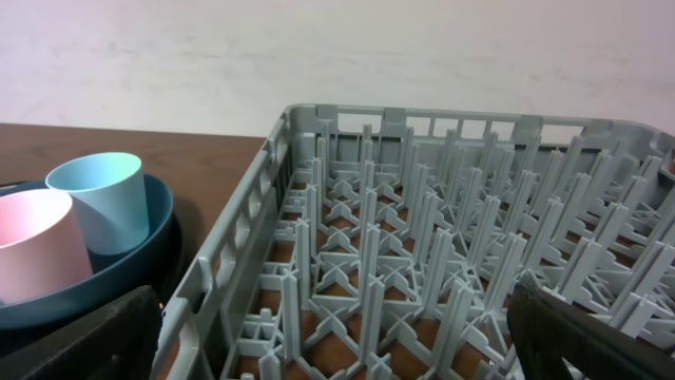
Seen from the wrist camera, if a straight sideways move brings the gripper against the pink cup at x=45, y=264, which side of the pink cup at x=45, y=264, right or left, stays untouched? left
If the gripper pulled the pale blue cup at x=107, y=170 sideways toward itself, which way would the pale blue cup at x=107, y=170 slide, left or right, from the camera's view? right
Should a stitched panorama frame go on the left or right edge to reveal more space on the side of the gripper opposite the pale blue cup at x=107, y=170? right
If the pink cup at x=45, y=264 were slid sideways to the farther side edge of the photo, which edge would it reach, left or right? right
